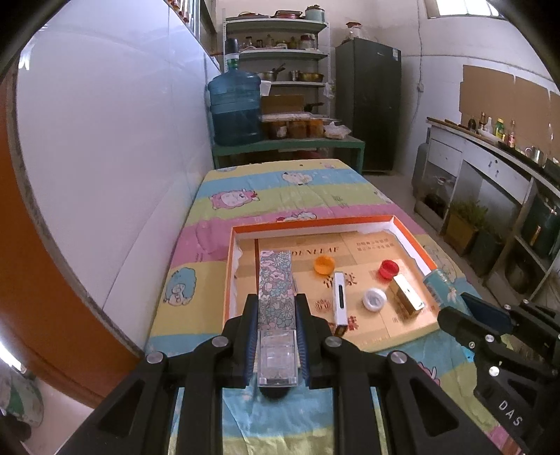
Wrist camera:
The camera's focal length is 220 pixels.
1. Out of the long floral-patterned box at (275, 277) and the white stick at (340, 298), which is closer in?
long floral-patterned box
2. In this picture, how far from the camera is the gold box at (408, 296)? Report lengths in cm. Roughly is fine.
24
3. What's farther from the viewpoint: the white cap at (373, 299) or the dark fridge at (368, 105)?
dark fridge
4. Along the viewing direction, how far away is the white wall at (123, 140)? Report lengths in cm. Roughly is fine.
22
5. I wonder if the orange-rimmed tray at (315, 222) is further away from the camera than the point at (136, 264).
yes
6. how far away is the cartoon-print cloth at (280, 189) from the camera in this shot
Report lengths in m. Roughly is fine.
0.54
